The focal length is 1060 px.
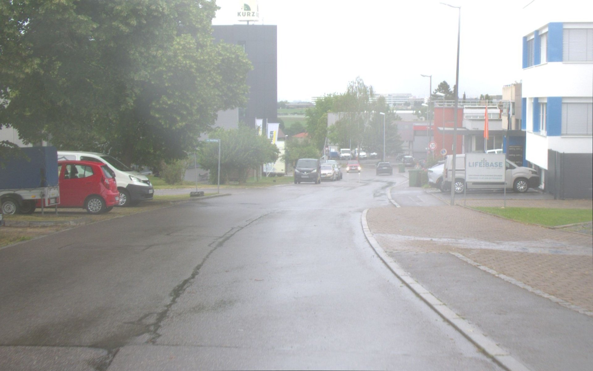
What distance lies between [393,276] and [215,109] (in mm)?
22660

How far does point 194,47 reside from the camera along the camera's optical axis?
34.5m

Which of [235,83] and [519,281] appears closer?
[519,281]

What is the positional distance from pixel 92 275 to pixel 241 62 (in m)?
24.5

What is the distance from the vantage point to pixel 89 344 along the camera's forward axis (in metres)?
9.22

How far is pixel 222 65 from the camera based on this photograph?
34767 millimetres

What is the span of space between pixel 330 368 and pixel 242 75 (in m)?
31.3

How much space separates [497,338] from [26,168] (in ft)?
65.5

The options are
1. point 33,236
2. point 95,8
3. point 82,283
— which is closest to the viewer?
point 82,283

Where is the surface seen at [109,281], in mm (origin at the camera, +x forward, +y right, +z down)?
(13779, -2412, 1293)

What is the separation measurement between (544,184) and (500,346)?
129 ft

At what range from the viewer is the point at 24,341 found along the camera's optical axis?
9.16m

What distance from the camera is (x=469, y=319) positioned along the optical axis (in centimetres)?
1093

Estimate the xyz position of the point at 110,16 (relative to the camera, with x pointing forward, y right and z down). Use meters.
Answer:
(25.61, -4.46, -3.97)

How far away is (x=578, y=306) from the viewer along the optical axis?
38.6 feet

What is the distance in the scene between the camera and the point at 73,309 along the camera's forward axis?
11.2 meters

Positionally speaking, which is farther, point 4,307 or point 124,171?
point 124,171

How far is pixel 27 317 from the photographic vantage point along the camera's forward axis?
1057 cm

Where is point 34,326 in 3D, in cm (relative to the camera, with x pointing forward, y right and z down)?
(999, -246, 135)

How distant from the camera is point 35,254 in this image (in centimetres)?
1775

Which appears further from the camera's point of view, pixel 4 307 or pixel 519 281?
pixel 519 281

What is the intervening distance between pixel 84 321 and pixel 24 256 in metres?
7.28

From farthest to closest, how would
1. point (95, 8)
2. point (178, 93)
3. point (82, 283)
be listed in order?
point (178, 93), point (95, 8), point (82, 283)
